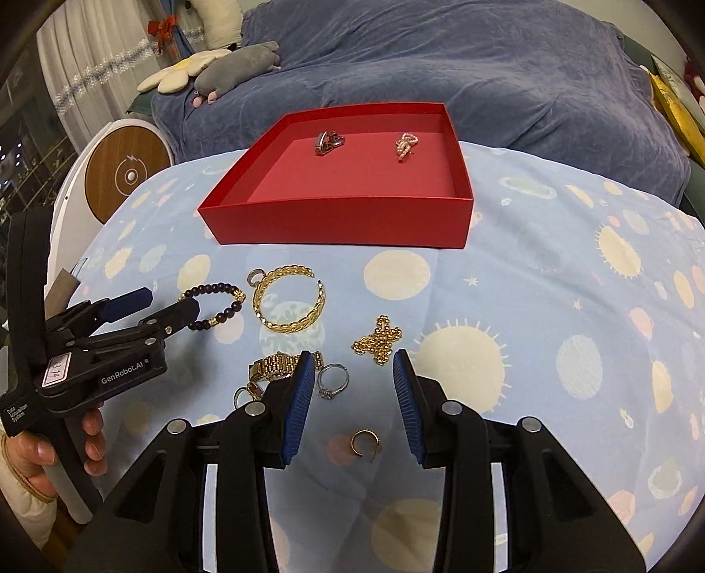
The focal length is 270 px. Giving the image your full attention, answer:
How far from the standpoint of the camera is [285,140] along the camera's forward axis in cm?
36.5

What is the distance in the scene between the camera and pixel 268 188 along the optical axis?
12.16 inches

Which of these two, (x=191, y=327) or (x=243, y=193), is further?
(x=243, y=193)

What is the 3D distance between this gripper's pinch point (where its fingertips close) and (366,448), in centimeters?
5.8

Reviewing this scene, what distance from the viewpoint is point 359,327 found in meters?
0.184

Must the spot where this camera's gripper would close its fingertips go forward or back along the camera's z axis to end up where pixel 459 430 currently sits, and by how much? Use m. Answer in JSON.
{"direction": "back", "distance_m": 0.064}

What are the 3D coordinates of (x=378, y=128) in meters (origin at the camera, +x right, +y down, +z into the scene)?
(0.037, -0.233, 0.350)

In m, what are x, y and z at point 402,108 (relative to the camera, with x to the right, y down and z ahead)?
(0.070, -0.250, 0.319)

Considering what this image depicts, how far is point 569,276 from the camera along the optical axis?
17.3cm

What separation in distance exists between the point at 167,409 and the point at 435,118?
0.456 meters

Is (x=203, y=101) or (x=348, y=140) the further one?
(x=203, y=101)

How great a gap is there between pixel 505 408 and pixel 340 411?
10.2 cm

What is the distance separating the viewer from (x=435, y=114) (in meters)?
0.315

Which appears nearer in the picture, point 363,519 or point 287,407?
point 287,407

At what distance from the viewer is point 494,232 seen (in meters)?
0.212

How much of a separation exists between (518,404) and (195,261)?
31.2 centimetres

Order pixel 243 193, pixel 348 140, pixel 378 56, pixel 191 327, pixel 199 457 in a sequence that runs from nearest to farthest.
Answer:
pixel 199 457 → pixel 191 327 → pixel 243 193 → pixel 348 140 → pixel 378 56

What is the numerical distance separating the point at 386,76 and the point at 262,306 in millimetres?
788

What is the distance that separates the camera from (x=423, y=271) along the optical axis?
20.3 centimetres

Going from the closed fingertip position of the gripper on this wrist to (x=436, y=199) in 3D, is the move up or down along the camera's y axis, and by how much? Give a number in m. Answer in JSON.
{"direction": "up", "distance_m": 0.096}

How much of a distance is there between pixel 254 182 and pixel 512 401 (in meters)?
0.346

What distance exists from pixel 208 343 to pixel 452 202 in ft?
0.700

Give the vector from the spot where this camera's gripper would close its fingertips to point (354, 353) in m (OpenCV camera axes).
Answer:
(0.000, 0.007, 0.045)

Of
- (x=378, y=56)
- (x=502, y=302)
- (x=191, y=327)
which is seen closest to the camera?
(x=502, y=302)

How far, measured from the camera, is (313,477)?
129 millimetres

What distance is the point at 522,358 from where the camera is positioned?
0.150 m

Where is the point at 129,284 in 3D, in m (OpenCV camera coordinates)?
(-0.283, -0.003, 0.258)
